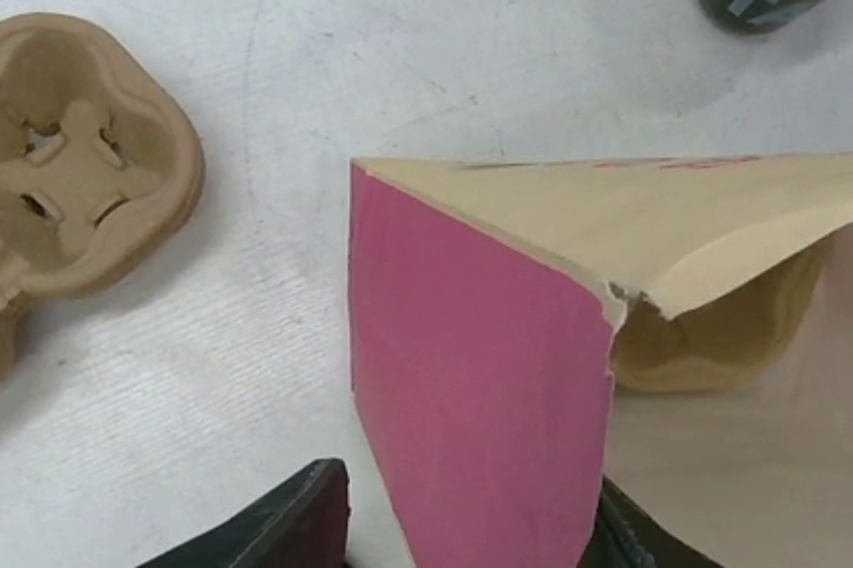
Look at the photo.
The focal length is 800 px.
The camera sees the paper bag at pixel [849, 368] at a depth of 346 millimetres.
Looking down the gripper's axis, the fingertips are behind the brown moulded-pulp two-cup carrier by 228 millimetres.
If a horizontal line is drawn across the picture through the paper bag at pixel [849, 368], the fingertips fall below it.
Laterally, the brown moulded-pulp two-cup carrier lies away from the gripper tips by 201 millimetres to the left.
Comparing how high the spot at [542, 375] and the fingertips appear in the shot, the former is higher.
